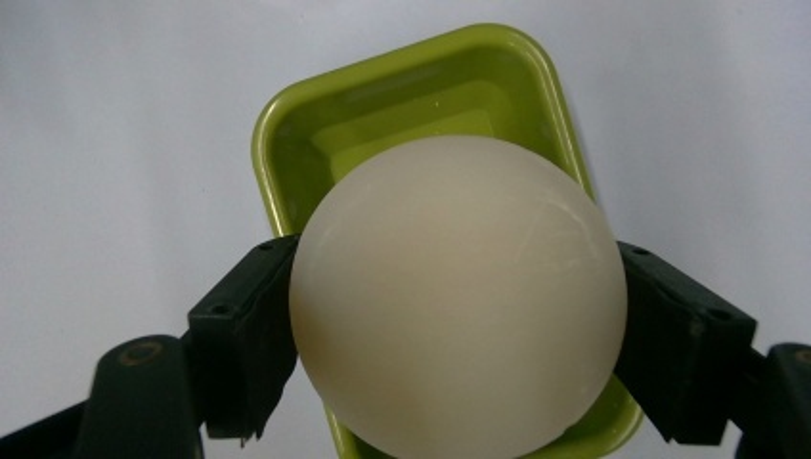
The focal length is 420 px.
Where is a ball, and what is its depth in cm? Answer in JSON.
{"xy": [458, 282], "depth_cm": 7.2}
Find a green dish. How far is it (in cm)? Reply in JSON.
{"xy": [469, 81], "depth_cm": 13.4}
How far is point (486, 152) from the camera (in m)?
0.075
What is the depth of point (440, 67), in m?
0.125
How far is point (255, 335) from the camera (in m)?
0.069
